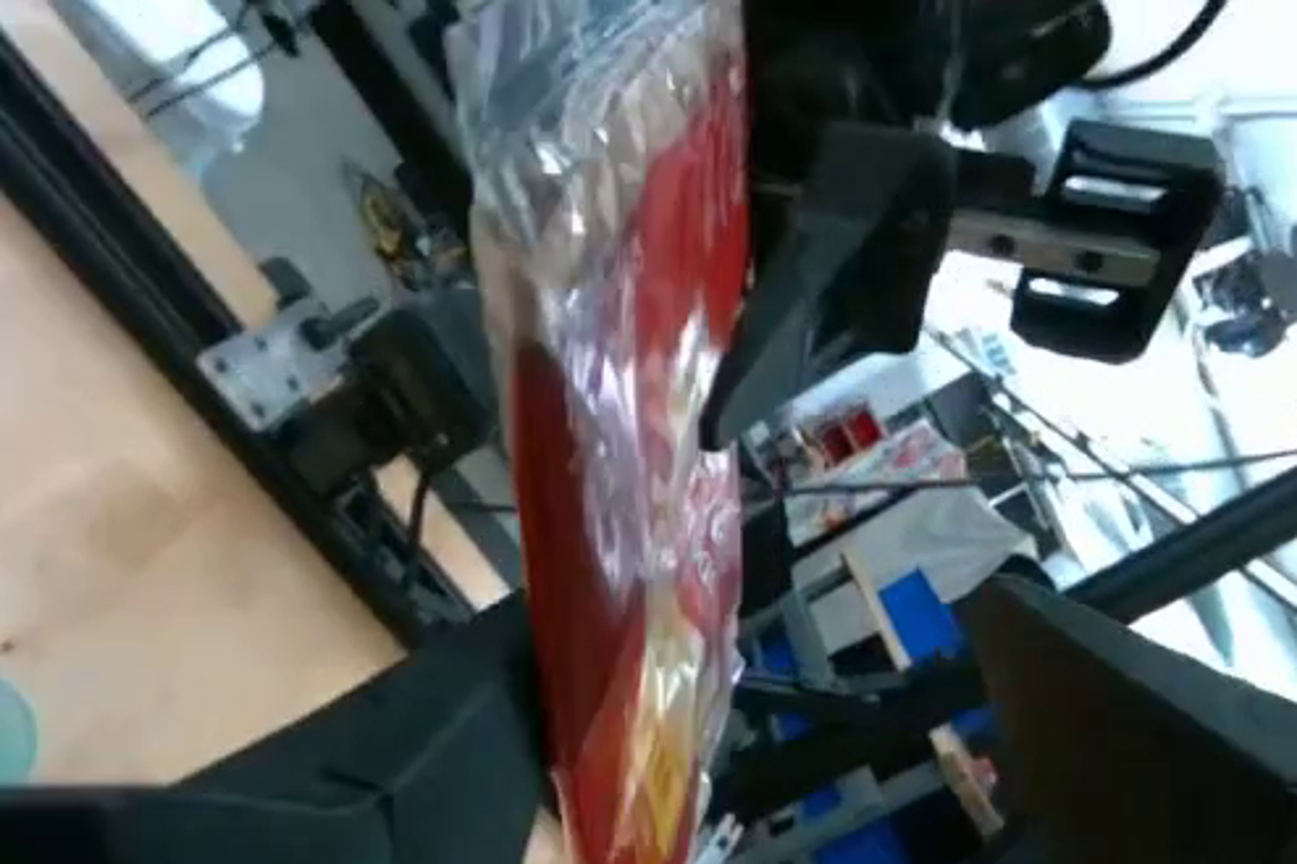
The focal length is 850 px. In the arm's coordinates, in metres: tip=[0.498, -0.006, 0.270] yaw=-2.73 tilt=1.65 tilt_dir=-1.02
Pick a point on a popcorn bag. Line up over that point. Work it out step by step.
Popcorn bag: pixel (597, 74)
Spot straight below the gripper: (650, 696)
Offset right in the image ≈ -0.066 m
Offset up in the image ≈ -0.004 m
Image right, in the arm's axes = (cos(yaw), sin(yaw)) = (cos(-2.73), sin(-2.73)) = (-0.916, -0.400)
Image up, in the arm's axes = (-sin(yaw), cos(yaw)) = (0.400, -0.916)
Move = offset right × image right + offset up × image up = -0.066 × (-0.916, -0.400) + (-0.004) × (0.400, -0.916) = (0.059, 0.030) m
Target = tip + move = (0.498, -0.006) + (0.059, 0.030) = (0.557, 0.024) m
Distance to move = √(0.059² + 0.030²) = 0.066 m
Lined up before moving (within 0.02 m)? 0.066 ≥ 0.02, so no
